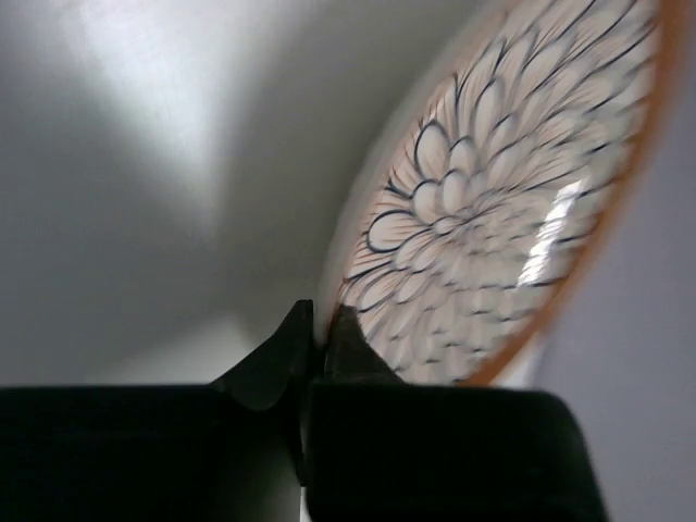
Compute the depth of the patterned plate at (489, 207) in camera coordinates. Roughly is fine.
0.18 m
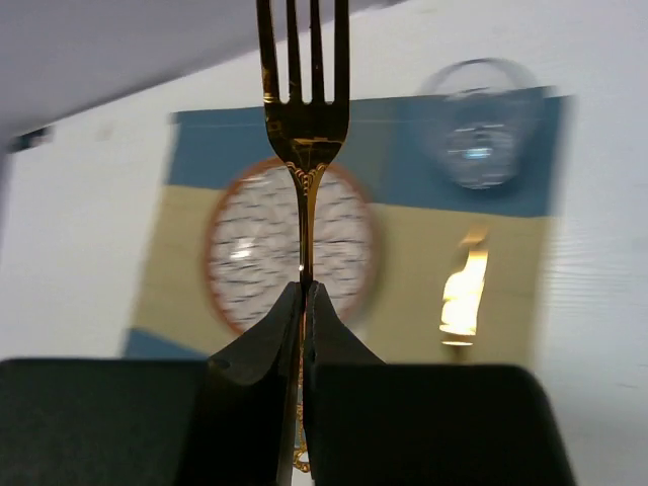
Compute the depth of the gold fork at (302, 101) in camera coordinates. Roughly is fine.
0.12 m
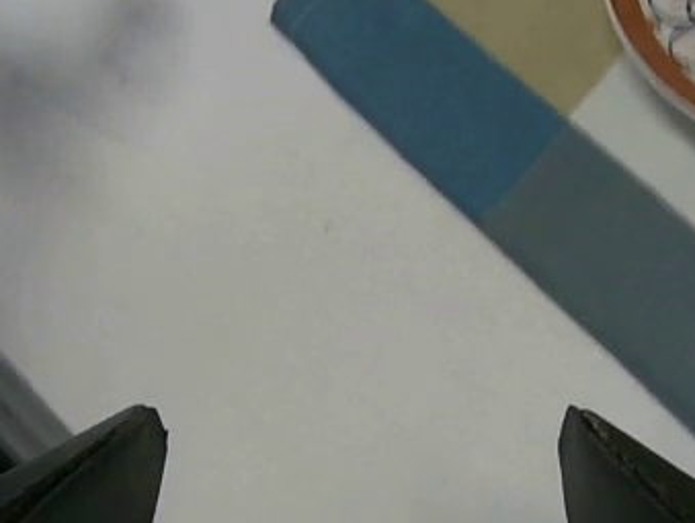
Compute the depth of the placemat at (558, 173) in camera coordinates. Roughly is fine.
0.35 m
